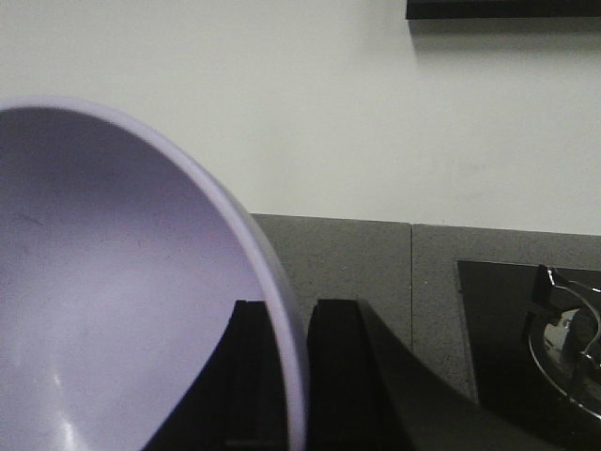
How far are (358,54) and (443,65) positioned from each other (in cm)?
11.4

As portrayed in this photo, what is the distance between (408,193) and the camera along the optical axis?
720 millimetres

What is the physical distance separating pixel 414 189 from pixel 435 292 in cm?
18.5

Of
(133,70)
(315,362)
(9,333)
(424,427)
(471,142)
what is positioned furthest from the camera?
(133,70)

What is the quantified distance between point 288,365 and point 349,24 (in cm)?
61.4

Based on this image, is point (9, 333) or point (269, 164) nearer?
point (9, 333)

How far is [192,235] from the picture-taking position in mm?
151

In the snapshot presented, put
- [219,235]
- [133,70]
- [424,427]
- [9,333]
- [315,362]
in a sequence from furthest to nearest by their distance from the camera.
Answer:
[133,70], [9,333], [219,235], [315,362], [424,427]

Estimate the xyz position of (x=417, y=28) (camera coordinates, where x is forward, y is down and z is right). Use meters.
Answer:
(0.612, -0.239, 0.146)

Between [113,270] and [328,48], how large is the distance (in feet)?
1.799

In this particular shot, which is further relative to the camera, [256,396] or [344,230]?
[344,230]

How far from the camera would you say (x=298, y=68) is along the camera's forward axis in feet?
2.196

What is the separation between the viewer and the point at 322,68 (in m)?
0.662

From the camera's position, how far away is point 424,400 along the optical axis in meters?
0.073

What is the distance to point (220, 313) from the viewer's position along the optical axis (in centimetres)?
15.7

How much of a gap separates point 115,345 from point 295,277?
45.9cm

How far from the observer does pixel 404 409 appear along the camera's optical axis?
7.0 cm

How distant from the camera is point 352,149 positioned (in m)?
0.706

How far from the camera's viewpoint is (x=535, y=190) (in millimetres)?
675

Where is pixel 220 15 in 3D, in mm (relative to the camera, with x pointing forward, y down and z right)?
(661, -277, -119)

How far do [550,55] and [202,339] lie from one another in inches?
23.69

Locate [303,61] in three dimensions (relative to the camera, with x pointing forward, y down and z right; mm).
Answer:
(663, -214, -1)

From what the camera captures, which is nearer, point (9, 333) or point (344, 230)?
point (9, 333)
